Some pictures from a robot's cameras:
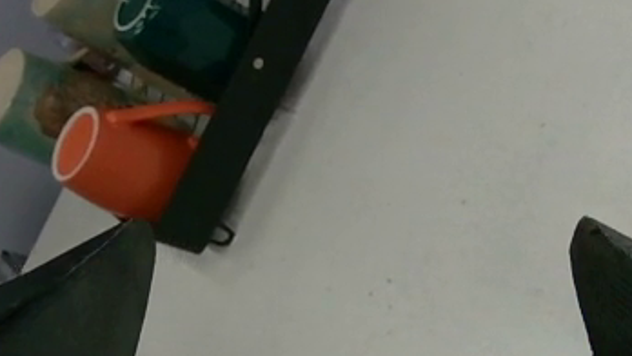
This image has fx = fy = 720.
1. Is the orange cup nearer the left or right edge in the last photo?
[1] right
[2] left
2
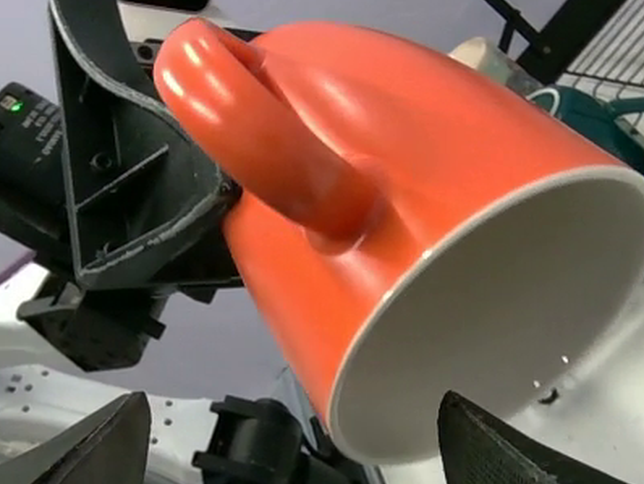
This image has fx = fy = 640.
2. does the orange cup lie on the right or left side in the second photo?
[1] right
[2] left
1
